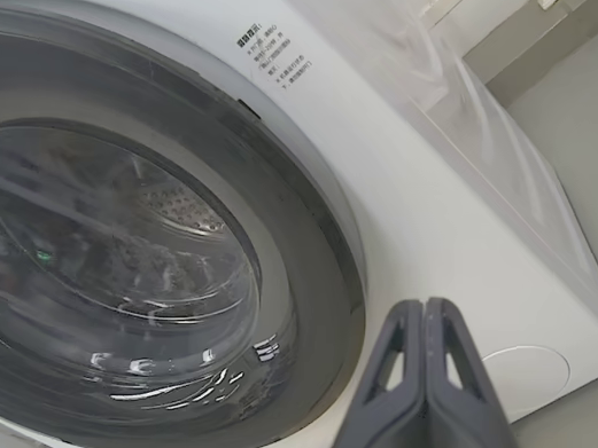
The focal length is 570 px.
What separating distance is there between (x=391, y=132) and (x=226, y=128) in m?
0.114

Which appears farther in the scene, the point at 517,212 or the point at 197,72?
the point at 517,212

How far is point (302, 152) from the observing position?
0.394 meters

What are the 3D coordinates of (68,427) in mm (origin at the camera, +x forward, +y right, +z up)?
(589, -218, -199)

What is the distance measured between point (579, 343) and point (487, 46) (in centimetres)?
76.6

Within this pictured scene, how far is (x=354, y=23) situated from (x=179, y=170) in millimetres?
174

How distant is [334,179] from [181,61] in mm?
130

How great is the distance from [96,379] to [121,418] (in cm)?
4.4

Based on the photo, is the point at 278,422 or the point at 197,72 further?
the point at 278,422

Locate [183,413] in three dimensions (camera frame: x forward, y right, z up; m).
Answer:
(0.561, -0.105, -0.181)

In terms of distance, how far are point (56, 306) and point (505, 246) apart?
0.421 meters

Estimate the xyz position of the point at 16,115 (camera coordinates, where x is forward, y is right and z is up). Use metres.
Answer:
(0.425, -0.190, 0.075)

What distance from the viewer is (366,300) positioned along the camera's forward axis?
0.451 m

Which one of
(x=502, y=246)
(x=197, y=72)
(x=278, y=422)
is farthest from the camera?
(x=278, y=422)

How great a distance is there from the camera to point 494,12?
3.468 ft

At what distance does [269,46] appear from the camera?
1.248 feet

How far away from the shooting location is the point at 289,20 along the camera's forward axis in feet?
1.215

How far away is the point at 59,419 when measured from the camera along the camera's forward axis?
0.588m

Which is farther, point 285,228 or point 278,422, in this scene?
point 278,422

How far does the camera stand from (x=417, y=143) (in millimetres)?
396

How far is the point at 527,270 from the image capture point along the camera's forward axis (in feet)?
1.436

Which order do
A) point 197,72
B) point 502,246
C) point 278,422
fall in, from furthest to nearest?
point 278,422 → point 502,246 → point 197,72

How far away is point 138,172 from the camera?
1.523 ft
